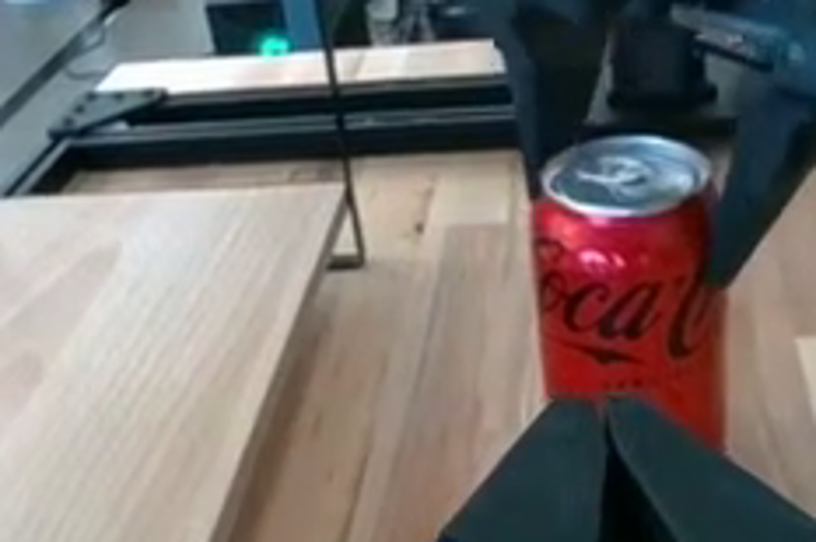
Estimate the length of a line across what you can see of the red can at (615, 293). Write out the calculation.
Actual span ≈ 6.1 cm
Edge pixels: (537, 293), (723, 293)
Span in the image = 723 - 537 = 186 px
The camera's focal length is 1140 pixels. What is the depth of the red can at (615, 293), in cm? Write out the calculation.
Distance from the camera = focal length * actual span / span in the image = 1140 * 6.1 / 186 = 37.4 cm
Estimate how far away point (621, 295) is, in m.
0.36
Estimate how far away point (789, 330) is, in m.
0.50
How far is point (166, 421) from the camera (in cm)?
41.2
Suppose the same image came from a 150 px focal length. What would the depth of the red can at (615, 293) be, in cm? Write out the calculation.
Distance from the camera = focal length * actual span / span in the image = 150 * 6.1 / 186 = 4.9 cm
